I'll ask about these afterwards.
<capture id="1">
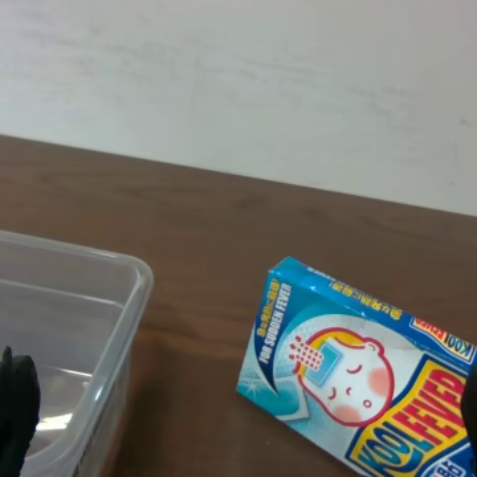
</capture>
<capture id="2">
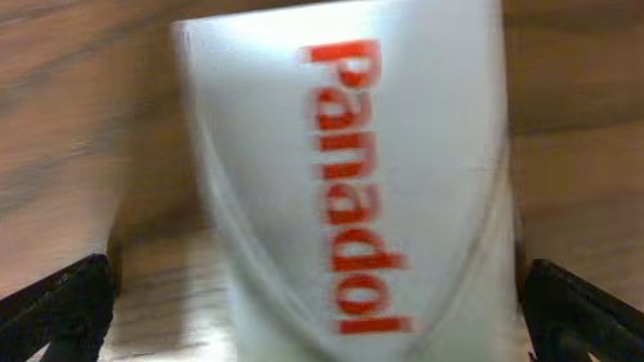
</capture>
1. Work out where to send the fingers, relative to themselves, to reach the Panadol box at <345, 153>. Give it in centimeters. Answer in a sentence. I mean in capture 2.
It needs 0.6 centimeters to the right, 3.5 centimeters up and 0.0 centimeters forward.
